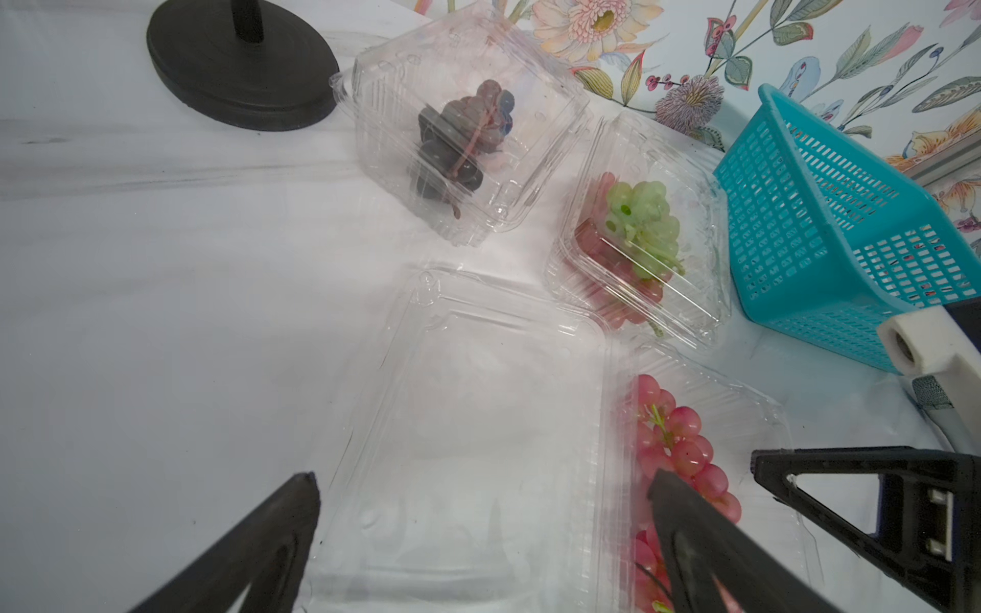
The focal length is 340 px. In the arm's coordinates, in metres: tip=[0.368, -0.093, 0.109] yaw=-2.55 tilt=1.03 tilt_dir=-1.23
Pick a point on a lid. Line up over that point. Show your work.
Lid: pixel (475, 505)
Spot straight below the gripper: (411, 499)
Gap right in the image ≈ 0.035 m
Gap up in the image ≈ -0.003 m
Image right, in the arm's axes = (cos(yaw), sin(yaw)) = (cos(-2.55), sin(-2.55)) = (-0.830, -0.558)
Image up, in the arm's axes = (-sin(yaw), cos(yaw)) = (0.558, -0.830)
Move = gap right × image right + gap up × image up = 0.035 × (-0.830, -0.558) + (-0.003) × (0.558, -0.830) = (-0.031, -0.017) m
Goal = tip + move = (0.368, -0.093) + (-0.031, -0.017) = (0.337, -0.110) m
Distance to move = √((-0.031)² + (-0.017)²) = 0.035 m
Already lined up (within 0.02 m)? 0.035 ≥ 0.02, so no
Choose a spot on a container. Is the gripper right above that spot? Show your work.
Container: pixel (465, 139)
Spot straight below the gripper: (411, 499)
Gap right in the image ≈ 0.001 m
Gap up in the image ≈ 0.182 m
Image right, in the arm's axes = (cos(yaw), sin(yaw)) = (cos(-2.55), sin(-2.55)) = (-0.830, -0.558)
Image up, in the arm's axes = (-sin(yaw), cos(yaw)) = (0.558, -0.830)
Move = gap right × image right + gap up × image up = 0.001 × (-0.830, -0.558) + 0.182 × (0.558, -0.830) = (0.101, -0.152) m
Goal = tip + move = (0.368, -0.093) + (0.101, -0.152) = (0.469, -0.245) m
Distance to move = √(0.101² + (-0.152)²) = 0.182 m
Lined up (within 0.02 m)? 0.182 ≥ 0.02, so no
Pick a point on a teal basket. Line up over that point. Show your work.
Teal basket: pixel (849, 252)
Spot straight below the gripper: (411, 499)
Gap right in the image ≈ 0.296 m
Gap up in the image ≈ 0.154 m
Image right, in the arm's axes = (cos(yaw), sin(yaw)) = (cos(-2.55), sin(-2.55)) = (-0.830, -0.558)
Image up, in the arm's axes = (-sin(yaw), cos(yaw)) = (0.558, -0.830)
Move = gap right × image right + gap up × image up = 0.296 × (-0.830, -0.558) + 0.154 × (0.558, -0.830) = (-0.160, -0.293) m
Goal = tip + move = (0.368, -0.093) + (-0.160, -0.293) = (0.208, -0.386) m
Distance to move = √((-0.160)² + (-0.293)²) = 0.334 m
Already lined up (within 0.02 m)? 0.334 ≥ 0.02, so no
